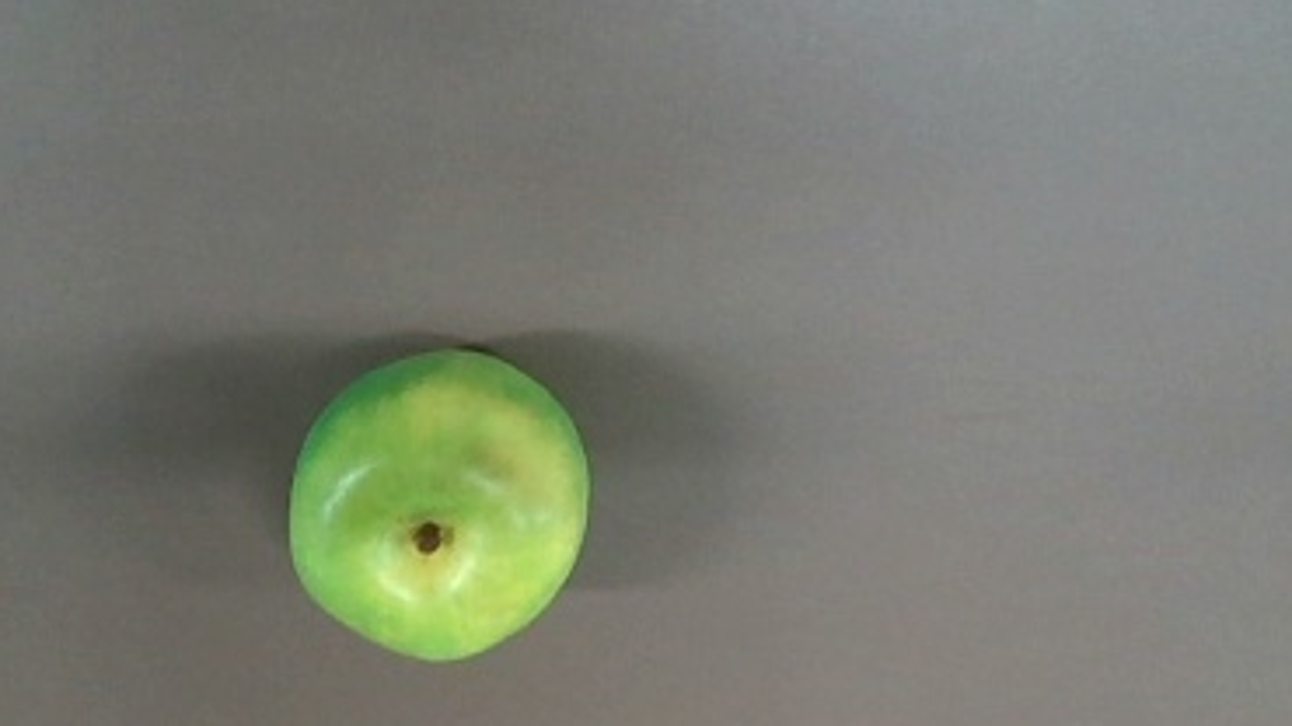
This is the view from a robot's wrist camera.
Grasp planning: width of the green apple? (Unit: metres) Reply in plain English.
The width across the green apple works out to 0.080 m.
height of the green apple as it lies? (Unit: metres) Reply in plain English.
The green apple rises 0.066 m from the table.
